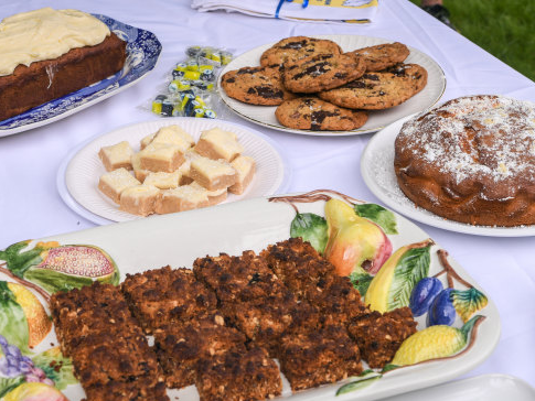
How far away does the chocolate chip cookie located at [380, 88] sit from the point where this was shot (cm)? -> 88.7 cm
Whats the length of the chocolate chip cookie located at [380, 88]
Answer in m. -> 0.095 m
